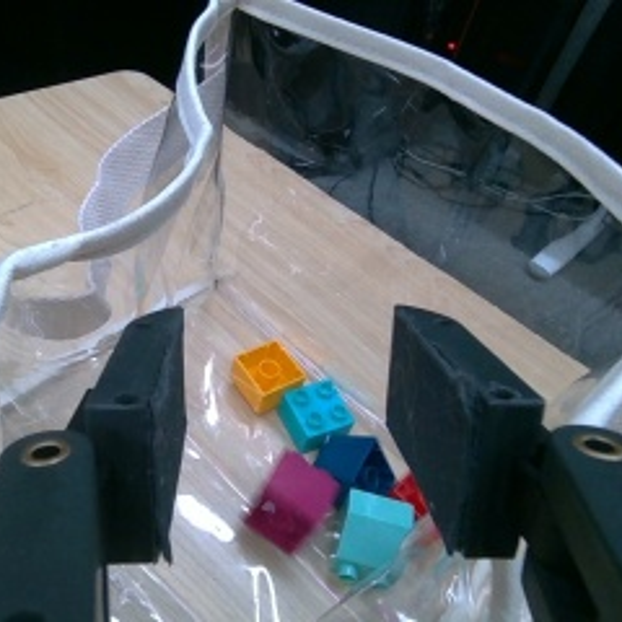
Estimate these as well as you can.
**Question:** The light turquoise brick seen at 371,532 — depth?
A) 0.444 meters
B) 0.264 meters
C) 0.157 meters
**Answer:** B

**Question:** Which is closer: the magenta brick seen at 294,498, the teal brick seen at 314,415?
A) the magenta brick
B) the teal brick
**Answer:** A

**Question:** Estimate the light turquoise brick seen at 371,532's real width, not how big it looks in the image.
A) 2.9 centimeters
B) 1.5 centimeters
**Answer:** A

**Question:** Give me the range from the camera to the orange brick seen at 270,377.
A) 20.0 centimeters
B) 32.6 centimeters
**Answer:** B

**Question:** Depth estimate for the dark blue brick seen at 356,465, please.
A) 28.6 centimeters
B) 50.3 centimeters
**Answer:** A

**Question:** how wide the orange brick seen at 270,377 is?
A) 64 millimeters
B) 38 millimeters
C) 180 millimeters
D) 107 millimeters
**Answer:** B

